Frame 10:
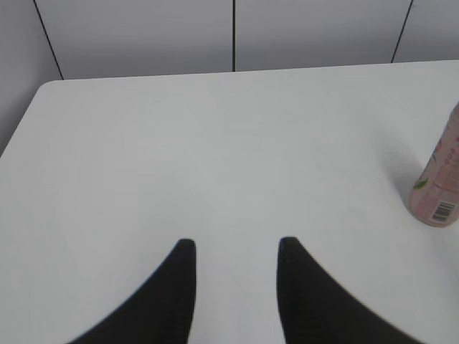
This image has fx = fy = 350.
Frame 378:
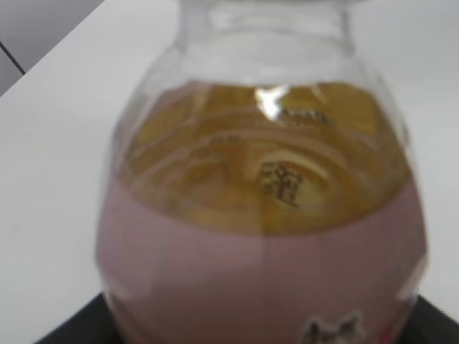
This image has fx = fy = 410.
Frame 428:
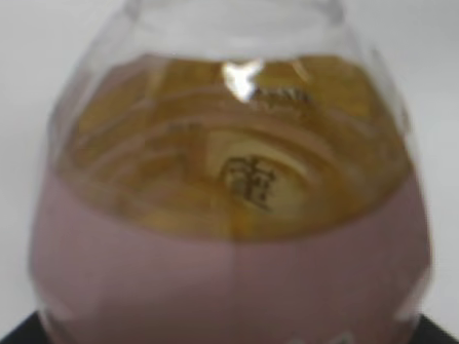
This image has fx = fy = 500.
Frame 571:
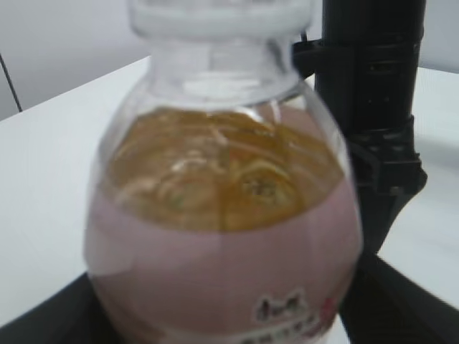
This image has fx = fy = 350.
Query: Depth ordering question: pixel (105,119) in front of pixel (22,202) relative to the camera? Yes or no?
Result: No.
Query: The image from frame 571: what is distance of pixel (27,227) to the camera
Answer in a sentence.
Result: Along the camera's viewing axis, pixel (27,227) is 26.2 cm out.
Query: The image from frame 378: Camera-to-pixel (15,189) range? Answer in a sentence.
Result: Measured from the camera, pixel (15,189) is 32.1 cm away.
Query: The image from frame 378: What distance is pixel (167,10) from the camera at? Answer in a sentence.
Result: The camera sees pixel (167,10) at a depth of 44.0 cm.
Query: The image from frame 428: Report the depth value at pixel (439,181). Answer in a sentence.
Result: The range from the camera to pixel (439,181) is 25.4 cm.
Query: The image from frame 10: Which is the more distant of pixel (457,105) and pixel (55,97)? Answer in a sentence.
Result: Of pixel (457,105) and pixel (55,97), the one sitting further away is pixel (55,97).
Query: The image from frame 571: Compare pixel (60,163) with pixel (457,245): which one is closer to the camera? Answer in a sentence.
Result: When pixel (60,163) and pixel (457,245) are compared by distance to the camera, the closer is pixel (457,245).
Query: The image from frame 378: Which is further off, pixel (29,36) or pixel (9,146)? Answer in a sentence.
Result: Between pixel (29,36) and pixel (9,146), the greater distance from the camera belongs to pixel (29,36).
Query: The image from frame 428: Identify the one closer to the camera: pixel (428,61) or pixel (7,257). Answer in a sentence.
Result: Looking at pixel (428,61) and pixel (7,257), the camera sits closer to pixel (7,257).
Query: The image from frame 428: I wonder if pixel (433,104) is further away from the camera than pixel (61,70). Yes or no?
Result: No.
